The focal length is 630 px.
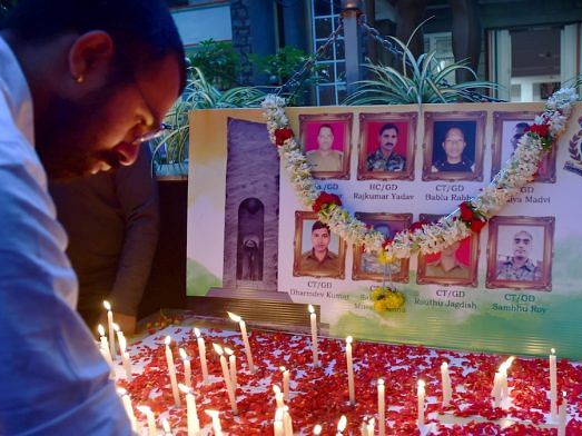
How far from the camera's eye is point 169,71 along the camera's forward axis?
83 centimetres

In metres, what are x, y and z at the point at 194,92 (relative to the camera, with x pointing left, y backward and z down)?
(0.43, -2.82, -0.56)

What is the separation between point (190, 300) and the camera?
273 cm

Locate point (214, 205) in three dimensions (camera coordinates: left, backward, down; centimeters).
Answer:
(32, -264, -5)

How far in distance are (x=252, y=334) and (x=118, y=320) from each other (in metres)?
0.56

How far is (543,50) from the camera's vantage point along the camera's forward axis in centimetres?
841

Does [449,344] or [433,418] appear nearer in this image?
[433,418]

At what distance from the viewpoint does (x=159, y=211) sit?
9.03 feet

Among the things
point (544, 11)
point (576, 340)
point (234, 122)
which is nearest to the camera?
point (576, 340)

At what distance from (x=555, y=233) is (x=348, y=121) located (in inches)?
34.3

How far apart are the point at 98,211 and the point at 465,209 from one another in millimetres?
1420

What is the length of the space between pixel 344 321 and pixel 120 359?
2.93 feet

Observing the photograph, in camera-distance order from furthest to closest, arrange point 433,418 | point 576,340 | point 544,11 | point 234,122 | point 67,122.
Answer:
point 544,11 → point 234,122 → point 576,340 → point 433,418 → point 67,122

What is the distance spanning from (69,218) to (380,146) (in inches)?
49.1

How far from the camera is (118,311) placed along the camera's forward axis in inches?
103

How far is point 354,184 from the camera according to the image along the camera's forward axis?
2.42 metres

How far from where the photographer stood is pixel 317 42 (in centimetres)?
866

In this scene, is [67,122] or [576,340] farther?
[576,340]

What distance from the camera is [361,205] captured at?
2403 millimetres

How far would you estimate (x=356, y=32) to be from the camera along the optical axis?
2.67m

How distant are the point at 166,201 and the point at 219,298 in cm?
54

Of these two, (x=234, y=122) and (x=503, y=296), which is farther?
(x=234, y=122)

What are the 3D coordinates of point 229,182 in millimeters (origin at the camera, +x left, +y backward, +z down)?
(254, -2614, -146)
